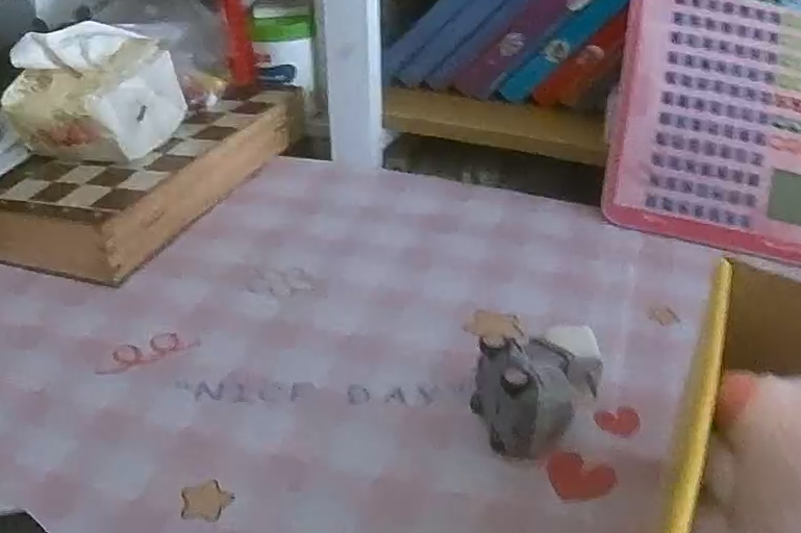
Q: To sit in the horizontal centre of the image, should the yellow cardboard box at column 698, row 411 move right or left?
(1) left
(2) right
A: 1
Q: Does the small grey toy exceed the width that fits between gripper fingers opened to 0.03 m?
(1) No
(2) Yes
A: 2
Q: The yellow cardboard box at column 698, row 411 is fixed in place. Closer to the camera or farther from it: which way does the small grey toy have to go to reach it?
(1) farther
(2) closer
A: 2
Q: From the camera's view, to reach the small grey toy, which way must the pink plush travel horizontally?
(1) right
(2) left
A: 2
Q: Moving the yellow cardboard box at column 698, row 411 toward the pink plush: up or down, as seen in the picture?
(1) up
(2) down
A: 2
Q: In the picture, does the path from the small grey toy to the pink plush go down or up?
(1) up
(2) down
A: 2
